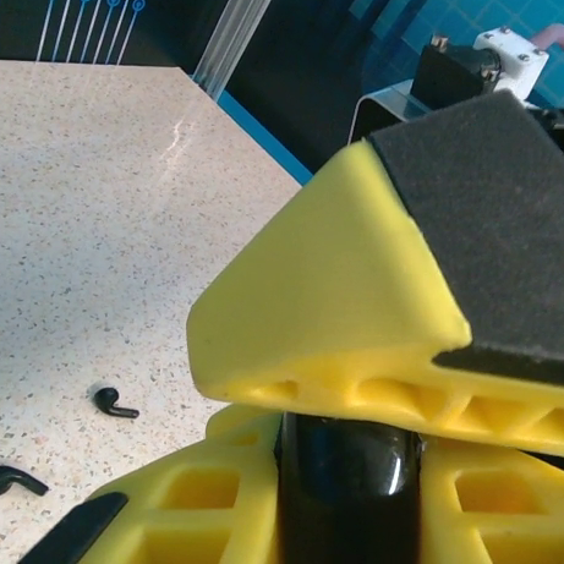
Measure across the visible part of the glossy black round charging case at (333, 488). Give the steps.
True span ≈ 2.0 cm
Edge pixels: (279, 488), (419, 488)
Span in pixels = 419 − 279 = 140 px
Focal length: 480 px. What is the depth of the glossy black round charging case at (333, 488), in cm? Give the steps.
Depth = focal length × true span / span in pixels = 480 × 2.0 / 140 = 6.9 cm
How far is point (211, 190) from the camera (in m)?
0.569
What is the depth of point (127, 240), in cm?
44.0
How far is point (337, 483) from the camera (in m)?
0.063
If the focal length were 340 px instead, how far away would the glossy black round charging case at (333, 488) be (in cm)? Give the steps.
Depth = focal length × true span / span in pixels = 340 × 2.0 / 140 = 4.9 cm
